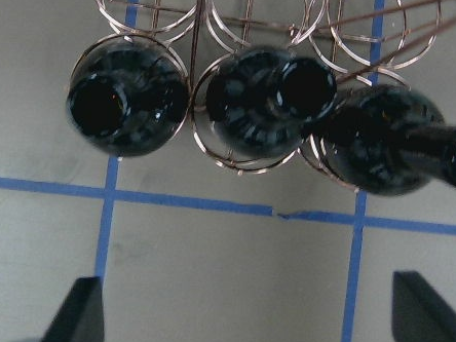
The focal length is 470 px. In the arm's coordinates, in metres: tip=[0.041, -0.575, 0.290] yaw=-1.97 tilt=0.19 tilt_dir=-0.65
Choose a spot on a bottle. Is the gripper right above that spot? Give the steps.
Bottle: at (127, 98)
Going straight down, the gripper lands at: (208, 198)
Error right in the picture ~ -0.042 m
Error up in the picture ~ 0.067 m
Picture right, in the arm's axes = (cos(yaw), sin(yaw)) = (cos(-1.97), sin(-1.97)) = (-0.389, -0.921)
Picture up, in the arm's axes = (-sin(yaw), cos(yaw)) = (0.921, -0.389)
Move = error right * picture right + error up * picture up = -0.042 * (-0.389, -0.921) + 0.067 * (0.921, -0.389) = (0.078, 0.013) m
Target = tip + move = (0.041, -0.575) + (0.078, 0.013) = (0.119, -0.562) m
Length of the move = sqrt(0.078**2 + 0.013**2) = 0.079 m
Lined up (within 0.02 m)? 0.079 >= 0.02, so no
